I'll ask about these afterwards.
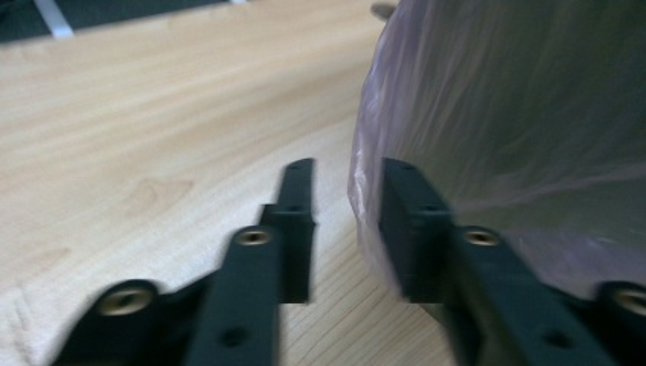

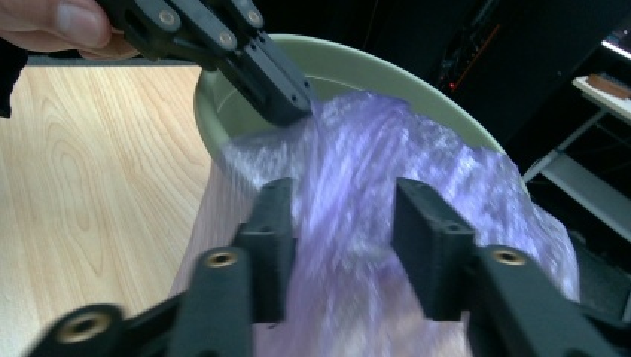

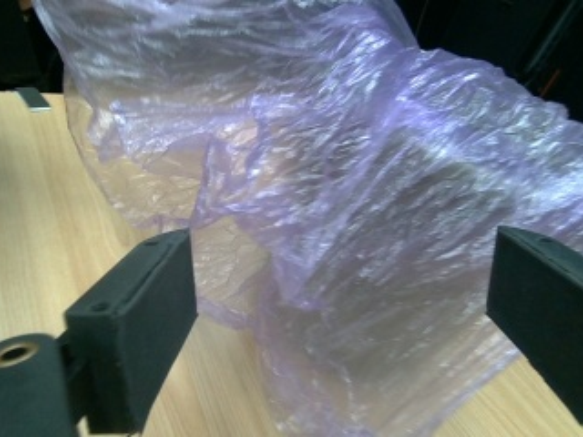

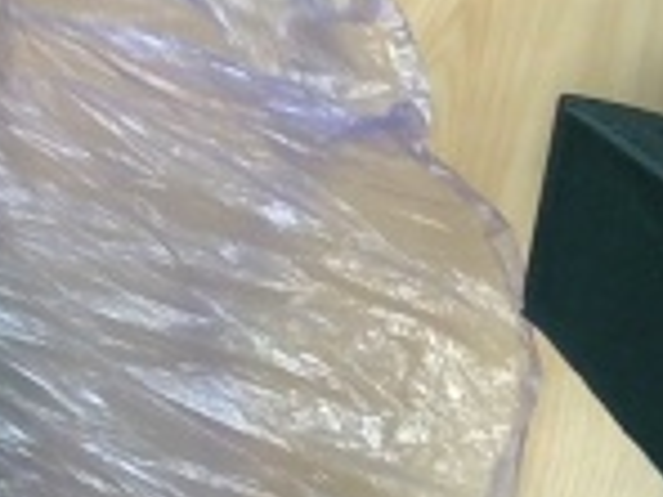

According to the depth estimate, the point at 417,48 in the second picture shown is 149.9 centimetres from the camera.
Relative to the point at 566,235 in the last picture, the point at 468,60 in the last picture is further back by 35.3 centimetres.
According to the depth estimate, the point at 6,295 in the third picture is 27.2 centimetres from the camera.
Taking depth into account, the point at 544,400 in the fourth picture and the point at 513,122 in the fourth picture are 13.2 centimetres apart.
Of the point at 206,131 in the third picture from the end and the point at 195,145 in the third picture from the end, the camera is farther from the point at 195,145 in the third picture from the end.
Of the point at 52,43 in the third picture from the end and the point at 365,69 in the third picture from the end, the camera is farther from the point at 365,69 in the third picture from the end.
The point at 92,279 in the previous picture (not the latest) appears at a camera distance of 30.1 centimetres.
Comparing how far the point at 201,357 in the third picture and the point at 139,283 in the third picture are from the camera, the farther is the point at 201,357 in the third picture.
